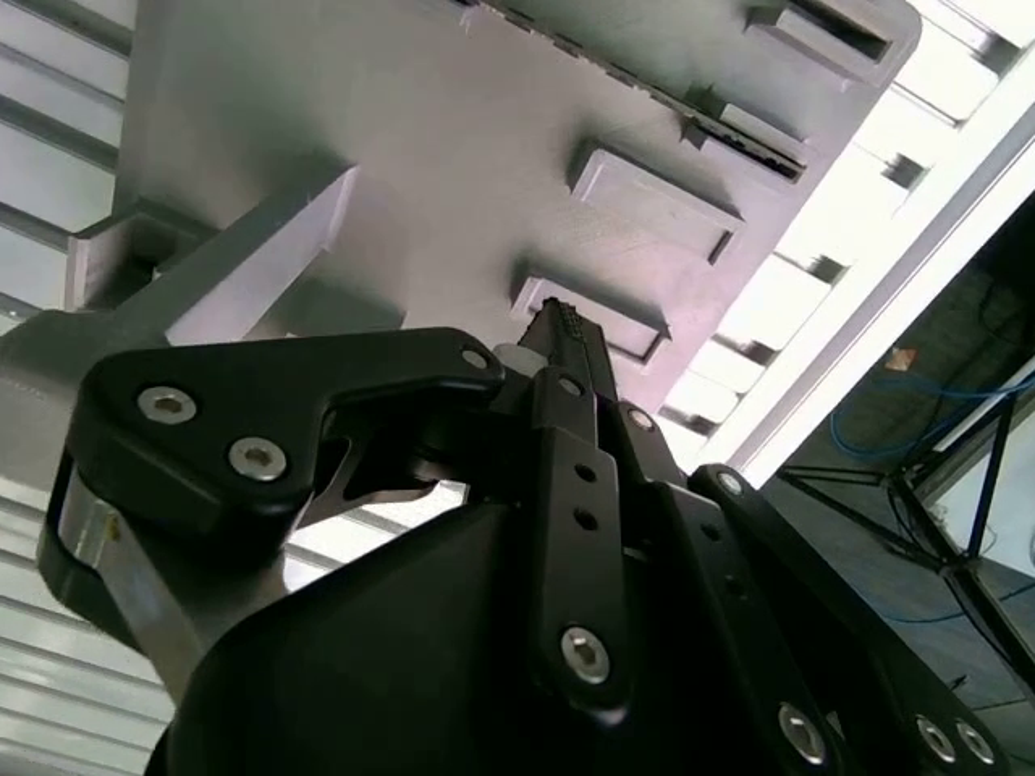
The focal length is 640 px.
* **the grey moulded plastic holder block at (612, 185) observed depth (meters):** 0.204
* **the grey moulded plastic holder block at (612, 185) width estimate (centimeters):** 1.6
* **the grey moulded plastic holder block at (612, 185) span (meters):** 0.055
